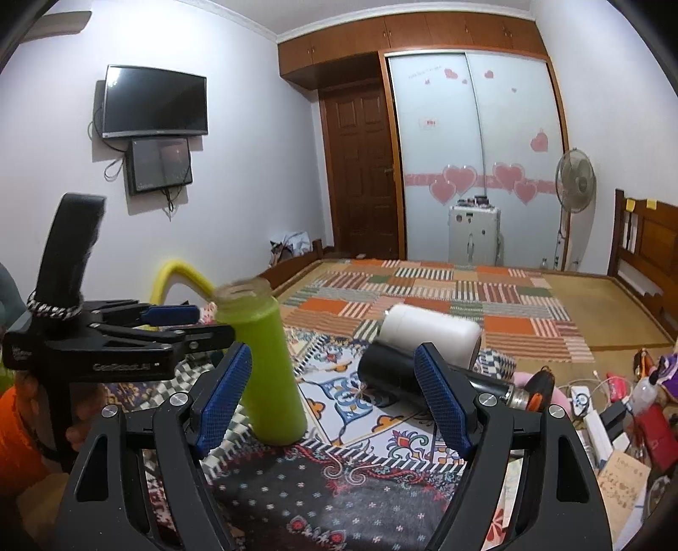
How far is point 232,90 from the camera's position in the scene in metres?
1.500

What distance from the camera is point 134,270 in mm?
1070

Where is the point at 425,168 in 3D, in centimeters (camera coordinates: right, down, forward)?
(76.8, -92.4, 191.7)

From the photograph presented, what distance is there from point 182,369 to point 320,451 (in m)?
0.279

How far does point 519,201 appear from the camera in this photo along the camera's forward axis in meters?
1.642

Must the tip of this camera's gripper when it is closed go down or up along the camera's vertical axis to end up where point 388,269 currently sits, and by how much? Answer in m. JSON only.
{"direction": "up", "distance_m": 0.098}

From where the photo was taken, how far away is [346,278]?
1286 millimetres

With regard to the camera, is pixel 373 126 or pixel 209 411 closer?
pixel 209 411

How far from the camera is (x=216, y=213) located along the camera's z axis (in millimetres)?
1597

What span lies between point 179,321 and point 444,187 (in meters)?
2.154

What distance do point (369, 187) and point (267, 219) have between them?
126.0 cm

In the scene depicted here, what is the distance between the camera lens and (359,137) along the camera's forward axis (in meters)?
2.576

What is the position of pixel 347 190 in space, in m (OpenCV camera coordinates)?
(0.179, -1.036, 2.877)

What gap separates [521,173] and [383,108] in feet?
5.211

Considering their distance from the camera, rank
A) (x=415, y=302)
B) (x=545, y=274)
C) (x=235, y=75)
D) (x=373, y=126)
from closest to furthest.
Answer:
(x=415, y=302), (x=545, y=274), (x=235, y=75), (x=373, y=126)

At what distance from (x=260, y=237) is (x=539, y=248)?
2348 millimetres

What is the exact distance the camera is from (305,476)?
0.207 m

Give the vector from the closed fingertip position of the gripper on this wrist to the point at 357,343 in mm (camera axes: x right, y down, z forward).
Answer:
(43, 72, 314)

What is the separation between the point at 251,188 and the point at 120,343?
2.009 m

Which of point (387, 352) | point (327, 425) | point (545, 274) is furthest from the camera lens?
point (545, 274)

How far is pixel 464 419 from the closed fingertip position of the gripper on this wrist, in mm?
75

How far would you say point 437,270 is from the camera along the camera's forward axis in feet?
4.146

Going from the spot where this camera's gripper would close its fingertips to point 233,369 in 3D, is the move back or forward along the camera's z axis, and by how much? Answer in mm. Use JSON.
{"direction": "back", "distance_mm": 36}

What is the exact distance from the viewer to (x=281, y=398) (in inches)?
9.12

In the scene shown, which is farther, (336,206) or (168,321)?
(336,206)

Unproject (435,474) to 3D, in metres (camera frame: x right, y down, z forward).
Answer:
(0.102, 0.190, 0.190)
